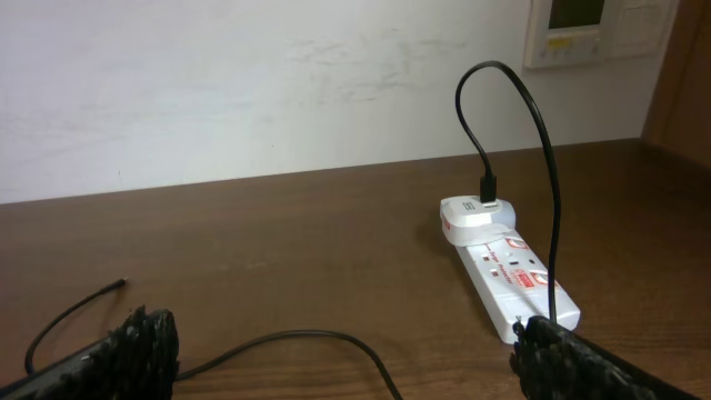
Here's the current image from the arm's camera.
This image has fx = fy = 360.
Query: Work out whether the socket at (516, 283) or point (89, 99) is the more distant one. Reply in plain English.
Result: Point (89, 99) is the farther one.
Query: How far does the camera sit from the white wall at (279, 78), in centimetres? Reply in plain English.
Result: Close to 55.5 cm.
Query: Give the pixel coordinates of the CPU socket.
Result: This image doesn't seem to have a CPU socket in it.
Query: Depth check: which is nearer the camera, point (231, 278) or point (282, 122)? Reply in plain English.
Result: Point (231, 278) is closer.
